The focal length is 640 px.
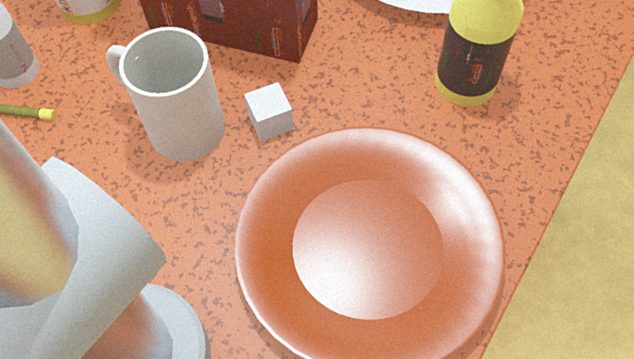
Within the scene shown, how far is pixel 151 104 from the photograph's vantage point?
517 millimetres

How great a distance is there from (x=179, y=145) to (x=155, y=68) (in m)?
0.073

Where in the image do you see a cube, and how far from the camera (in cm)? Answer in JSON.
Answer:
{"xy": [269, 112], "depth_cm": 57.7}

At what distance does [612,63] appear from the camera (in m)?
0.639

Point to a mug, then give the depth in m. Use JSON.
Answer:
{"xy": [182, 111], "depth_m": 0.528}

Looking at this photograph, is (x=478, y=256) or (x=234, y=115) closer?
(x=478, y=256)

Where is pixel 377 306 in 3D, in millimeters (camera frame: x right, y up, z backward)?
(48, -102, -519)

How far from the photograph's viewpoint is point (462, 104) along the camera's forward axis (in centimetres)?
61.5

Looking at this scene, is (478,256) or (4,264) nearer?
(4,264)

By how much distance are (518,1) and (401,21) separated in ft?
0.538

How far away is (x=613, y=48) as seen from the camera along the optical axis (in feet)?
2.124

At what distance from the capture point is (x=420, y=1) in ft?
2.175

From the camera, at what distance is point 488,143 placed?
0.596 metres

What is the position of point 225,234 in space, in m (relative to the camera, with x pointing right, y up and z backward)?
(-0.079, -0.047, -0.557)

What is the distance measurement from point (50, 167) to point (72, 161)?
0.945 ft

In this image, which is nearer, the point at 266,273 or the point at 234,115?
the point at 266,273

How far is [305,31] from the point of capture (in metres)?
0.633

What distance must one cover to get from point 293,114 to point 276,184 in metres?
0.087

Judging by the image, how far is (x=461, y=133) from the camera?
60.2 cm
